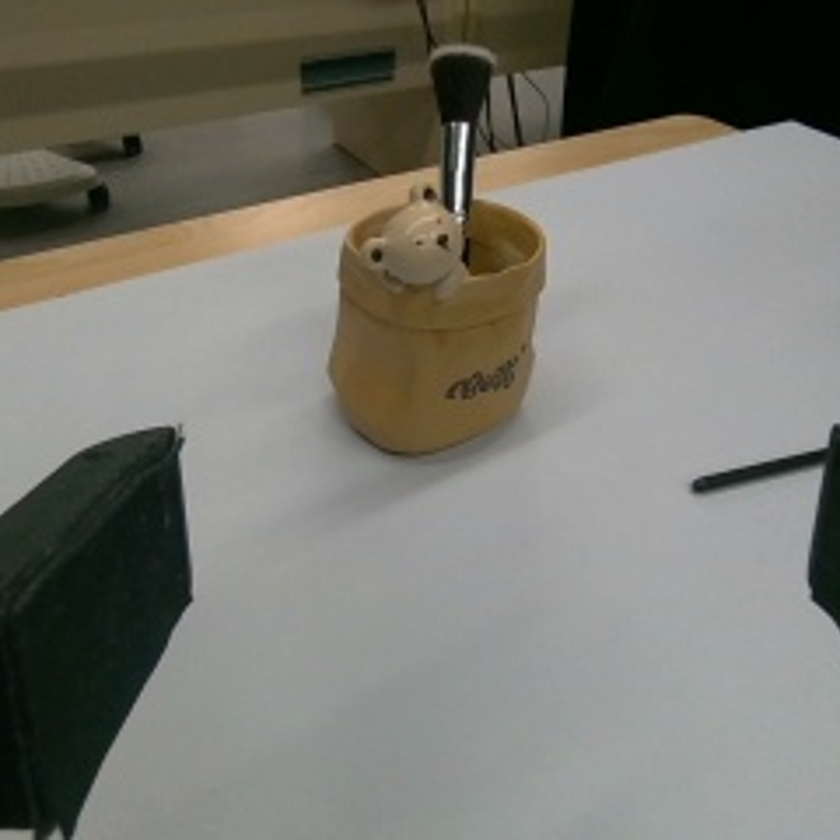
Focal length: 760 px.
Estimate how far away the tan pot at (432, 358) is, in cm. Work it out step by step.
Real size ≈ 7.2 cm
Edge pixels: (341, 316), (529, 336)
Apparent size = √((529 - 341)² + (336 - 316)²) = 189 px
Depth = focal length × real size / apparent size = 760 × 7.2 / 189 = 29.0 cm
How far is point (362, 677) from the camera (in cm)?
22.9
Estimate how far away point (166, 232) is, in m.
0.490
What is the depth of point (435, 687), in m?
0.227
